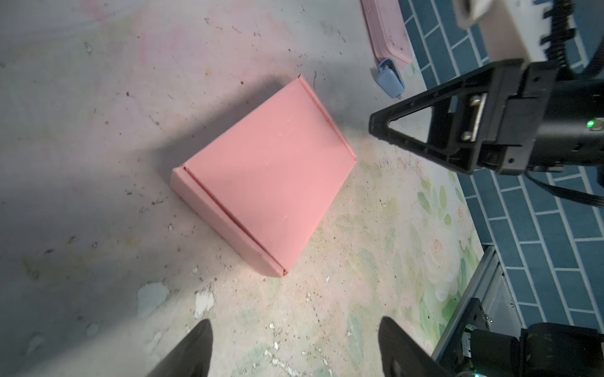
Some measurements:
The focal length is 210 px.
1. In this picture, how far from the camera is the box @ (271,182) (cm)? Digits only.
17.0
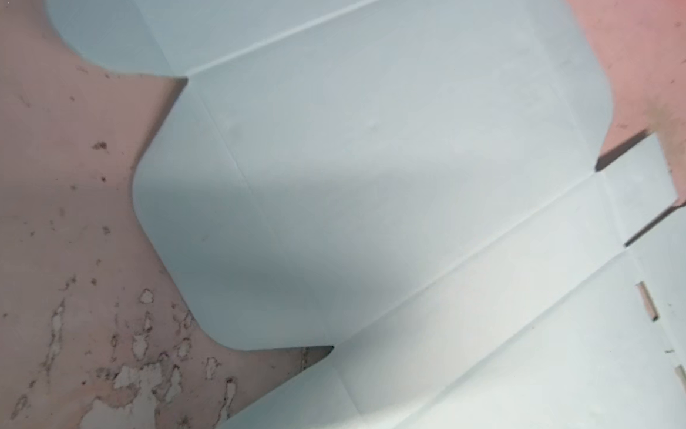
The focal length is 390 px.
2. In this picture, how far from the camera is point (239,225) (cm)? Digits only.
15.2
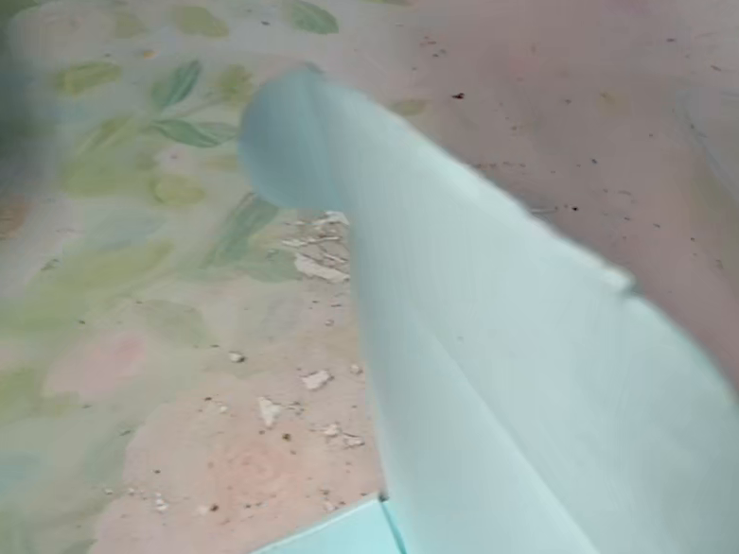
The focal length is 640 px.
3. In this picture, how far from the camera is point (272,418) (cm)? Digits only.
32.1
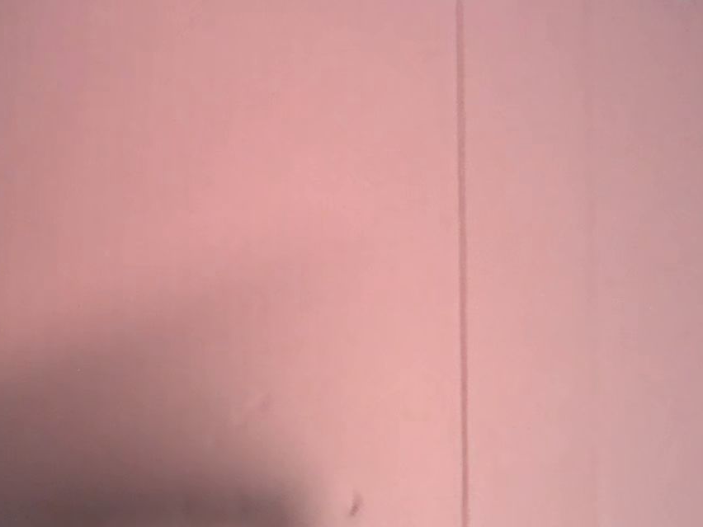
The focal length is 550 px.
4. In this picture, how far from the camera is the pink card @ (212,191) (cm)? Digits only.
11.2
